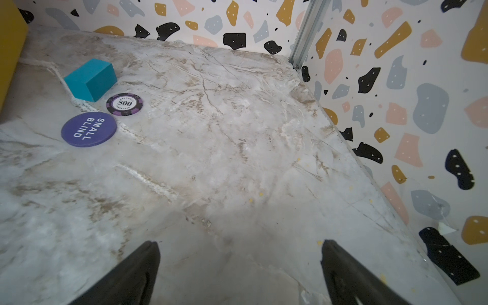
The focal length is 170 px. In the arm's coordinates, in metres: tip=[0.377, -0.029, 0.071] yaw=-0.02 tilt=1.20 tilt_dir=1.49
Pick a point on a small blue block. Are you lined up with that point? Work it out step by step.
Small blue block: pixel (90, 80)
Spot straight below the gripper: (228, 269)
Gap right in the image: about -0.176 m
Gap up in the image: about 0.163 m
Image right, in the arm's axes = (cos(yaw), sin(yaw)) = (cos(-0.02), sin(-0.02)) = (1.000, -0.020)
Image up, in the arm's axes = (-sin(yaw), cos(yaw)) = (0.020, 1.000)
Move = gap right * image right + gap up * image up = -0.176 * (1.000, -0.020) + 0.163 * (0.020, 1.000) = (-0.173, 0.167) m
Goal = tip + move = (0.377, -0.029) + (-0.173, 0.167) = (0.204, 0.138) m
Length of the move = sqrt((-0.173)^2 + 0.167^2) = 0.240 m
Lined up (within 0.02 m)? 0.240 >= 0.02, so no
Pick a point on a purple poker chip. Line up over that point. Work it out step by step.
Purple poker chip: pixel (124, 104)
Spot straight below the gripper: (228, 269)
Gap right in the image: about -0.144 m
Gap up in the image: about 0.159 m
Image right, in the arm's axes = (cos(yaw), sin(yaw)) = (cos(-0.02), sin(-0.02)) = (1.000, -0.020)
Image up, in the arm's axes = (-sin(yaw), cos(yaw)) = (0.020, 1.000)
Move = gap right * image right + gap up * image up = -0.144 * (1.000, -0.020) + 0.159 * (0.020, 1.000) = (-0.141, 0.162) m
Goal = tip + move = (0.377, -0.029) + (-0.141, 0.162) = (0.236, 0.133) m
Length of the move = sqrt((-0.141)^2 + 0.162^2) = 0.215 m
Lined up to begin with (within 0.02 m)? 0.215 >= 0.02, so no
